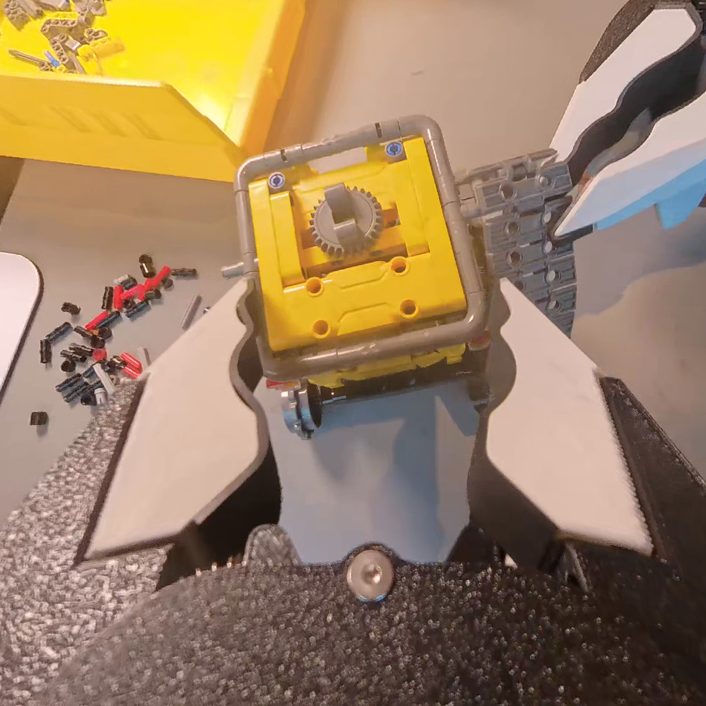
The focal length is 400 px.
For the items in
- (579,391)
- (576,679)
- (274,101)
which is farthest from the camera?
(274,101)

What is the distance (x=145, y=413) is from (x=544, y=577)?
0.248ft

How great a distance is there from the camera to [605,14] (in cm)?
27.0

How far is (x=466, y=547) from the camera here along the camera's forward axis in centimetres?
22.5

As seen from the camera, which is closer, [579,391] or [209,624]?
[209,624]

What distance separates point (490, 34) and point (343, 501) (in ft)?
1.153

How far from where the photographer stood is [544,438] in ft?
0.246

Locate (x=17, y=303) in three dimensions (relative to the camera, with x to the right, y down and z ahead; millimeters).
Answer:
(-232, -36, 297)

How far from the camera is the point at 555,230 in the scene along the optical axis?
0.141 m

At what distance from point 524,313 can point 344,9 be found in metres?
0.340

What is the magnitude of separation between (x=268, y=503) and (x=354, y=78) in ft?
1.064

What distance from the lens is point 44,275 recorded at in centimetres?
30.2

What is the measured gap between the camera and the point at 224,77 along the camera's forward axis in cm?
30.9

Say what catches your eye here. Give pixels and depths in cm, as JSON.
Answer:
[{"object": "grey link track", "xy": [525, 205], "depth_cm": 13.9}, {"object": "yellow bin", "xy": [60, 112], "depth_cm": 23.6}, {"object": "grey gear", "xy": [344, 226], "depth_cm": 13.6}]

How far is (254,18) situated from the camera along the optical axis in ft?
1.036

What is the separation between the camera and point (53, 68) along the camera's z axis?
1.069 feet

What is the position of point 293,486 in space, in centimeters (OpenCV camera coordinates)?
(-3.4, 7.8, 24.9)

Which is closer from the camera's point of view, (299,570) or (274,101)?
(299,570)
